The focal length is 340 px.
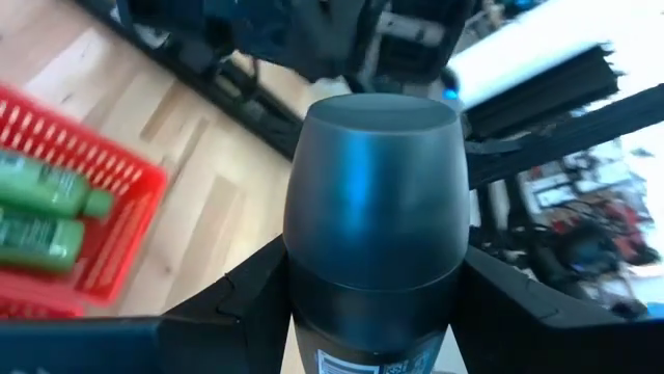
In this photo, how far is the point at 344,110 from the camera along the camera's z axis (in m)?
0.082

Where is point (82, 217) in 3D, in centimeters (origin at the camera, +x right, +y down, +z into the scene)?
(-22.0, 2.4, 28.9)

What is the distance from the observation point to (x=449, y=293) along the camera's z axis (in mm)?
85

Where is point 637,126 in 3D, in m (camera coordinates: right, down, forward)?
(0.327, -0.069, 0.359)

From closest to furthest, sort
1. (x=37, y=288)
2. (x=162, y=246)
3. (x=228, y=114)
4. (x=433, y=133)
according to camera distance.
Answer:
(x=433, y=133), (x=37, y=288), (x=162, y=246), (x=228, y=114)

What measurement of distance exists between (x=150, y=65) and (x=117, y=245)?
0.257m

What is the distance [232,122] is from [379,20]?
0.342 m

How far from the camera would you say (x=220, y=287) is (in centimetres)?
6.9

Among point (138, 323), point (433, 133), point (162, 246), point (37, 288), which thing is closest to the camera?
point (138, 323)

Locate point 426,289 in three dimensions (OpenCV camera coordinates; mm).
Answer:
(22, 24, 81)

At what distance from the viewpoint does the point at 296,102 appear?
0.610 m

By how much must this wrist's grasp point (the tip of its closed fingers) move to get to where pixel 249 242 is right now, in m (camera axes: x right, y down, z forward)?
(-0.122, 0.050, 0.332)

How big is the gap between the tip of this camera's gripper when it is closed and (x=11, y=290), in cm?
23.9

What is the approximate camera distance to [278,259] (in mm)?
85

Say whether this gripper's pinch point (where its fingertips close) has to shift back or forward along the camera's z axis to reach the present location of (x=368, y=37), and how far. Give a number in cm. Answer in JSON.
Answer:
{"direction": "forward", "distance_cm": 11.1}

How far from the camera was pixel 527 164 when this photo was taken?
44.2cm

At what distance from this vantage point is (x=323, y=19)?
0.664 ft

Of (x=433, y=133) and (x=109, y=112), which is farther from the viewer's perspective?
(x=109, y=112)

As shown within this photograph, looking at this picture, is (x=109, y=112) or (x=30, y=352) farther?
(x=109, y=112)

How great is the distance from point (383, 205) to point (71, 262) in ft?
0.929

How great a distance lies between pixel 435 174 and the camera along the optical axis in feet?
0.243

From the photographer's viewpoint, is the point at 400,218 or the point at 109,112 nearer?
the point at 400,218

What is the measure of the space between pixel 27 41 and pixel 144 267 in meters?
0.252

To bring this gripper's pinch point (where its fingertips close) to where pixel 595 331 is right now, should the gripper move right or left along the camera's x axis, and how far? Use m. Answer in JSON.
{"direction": "right", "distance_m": 0.028}

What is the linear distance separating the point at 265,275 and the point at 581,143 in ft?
1.473

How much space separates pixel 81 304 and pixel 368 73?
0.260m

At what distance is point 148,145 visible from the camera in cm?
38.5
